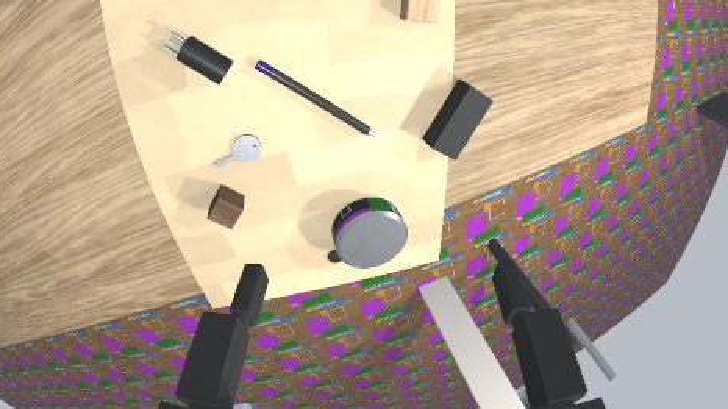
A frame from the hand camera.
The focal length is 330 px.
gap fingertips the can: 0.214 m.
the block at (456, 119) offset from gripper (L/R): Right: 0.079 m.
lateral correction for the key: Left: 0.131 m.
